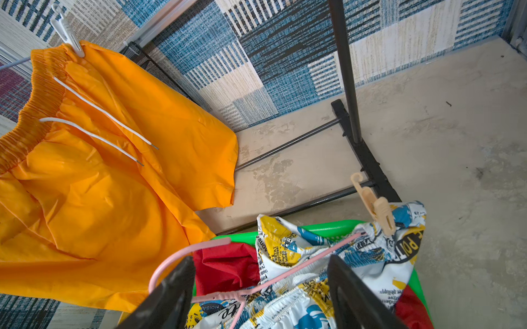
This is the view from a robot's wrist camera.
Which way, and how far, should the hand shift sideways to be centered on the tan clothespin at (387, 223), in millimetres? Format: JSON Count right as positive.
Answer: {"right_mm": 140}
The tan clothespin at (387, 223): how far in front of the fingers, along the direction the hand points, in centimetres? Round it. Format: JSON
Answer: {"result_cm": 9}
